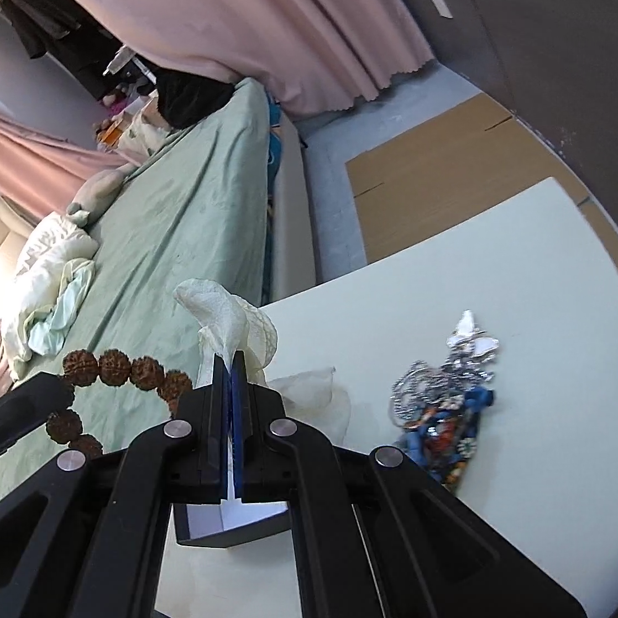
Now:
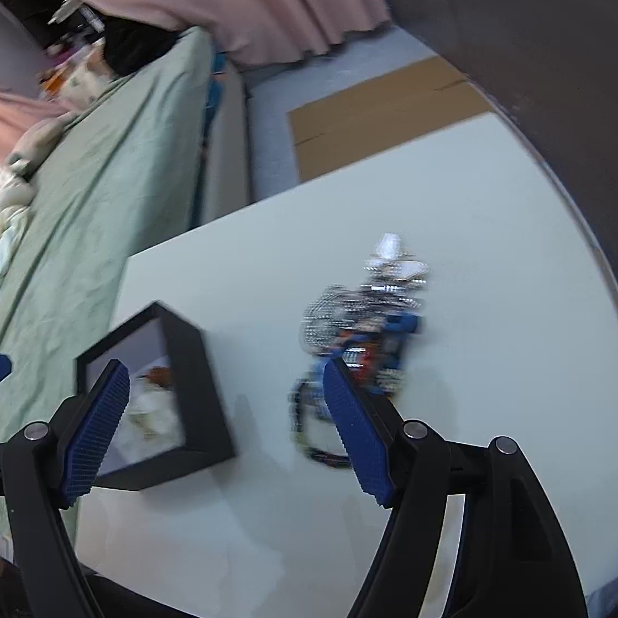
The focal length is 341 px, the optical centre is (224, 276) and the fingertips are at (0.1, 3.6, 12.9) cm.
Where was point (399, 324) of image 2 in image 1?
[475, 400]
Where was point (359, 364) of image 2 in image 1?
[440, 434]
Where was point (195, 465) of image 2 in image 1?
[279, 527]
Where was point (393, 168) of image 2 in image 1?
[466, 244]
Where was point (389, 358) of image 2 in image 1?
[466, 428]
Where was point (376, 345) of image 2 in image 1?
[457, 420]
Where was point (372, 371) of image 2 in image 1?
[453, 441]
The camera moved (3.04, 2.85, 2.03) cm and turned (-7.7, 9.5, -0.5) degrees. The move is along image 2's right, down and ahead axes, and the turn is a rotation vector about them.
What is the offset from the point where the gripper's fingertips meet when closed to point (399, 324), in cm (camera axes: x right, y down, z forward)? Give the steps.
In image 1: (475, 400)
Lens distortion: too large to triangulate
Depth by eye ≈ 17.1 cm
Right of the camera ≈ 9.8 cm
Down from the camera ≈ 2.7 cm
Offset = (right, down, depth) - fingertips = (9.8, 2.7, 17.1) - (0.1, 3.6, 12.9) = (9.7, -0.9, 4.2) cm
Between the fingers? no
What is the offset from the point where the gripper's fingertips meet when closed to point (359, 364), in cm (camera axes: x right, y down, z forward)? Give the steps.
In image 1: (440, 434)
Lens distortion: too large to triangulate
Depth by eye ≈ 17.1 cm
Right of the camera ≈ 7.4 cm
Down from the camera ≈ 4.8 cm
Offset = (right, down, depth) - fingertips = (7.4, 4.8, 17.1) - (0.1, 3.6, 12.9) = (7.3, 1.2, 4.2) cm
Between the fingers? no
